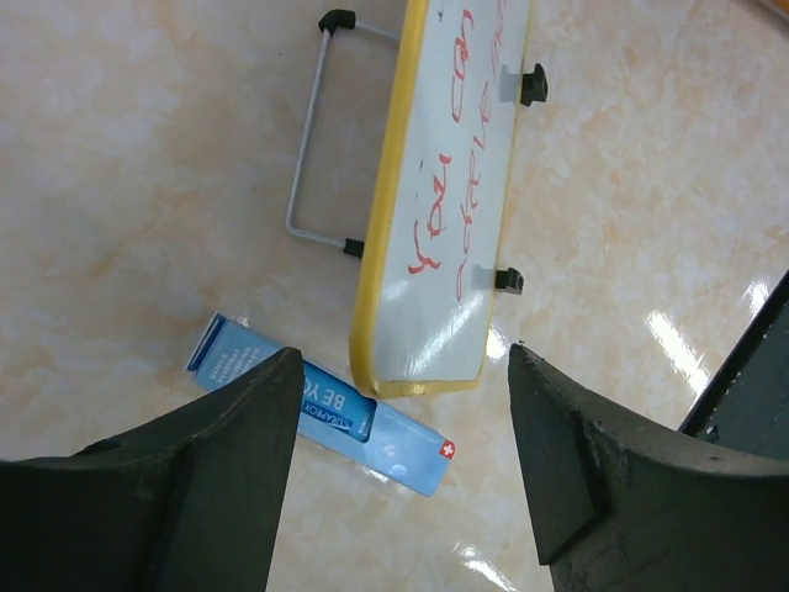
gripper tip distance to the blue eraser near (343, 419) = 15.0 cm
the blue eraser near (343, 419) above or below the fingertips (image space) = below
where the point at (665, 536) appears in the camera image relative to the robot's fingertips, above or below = below
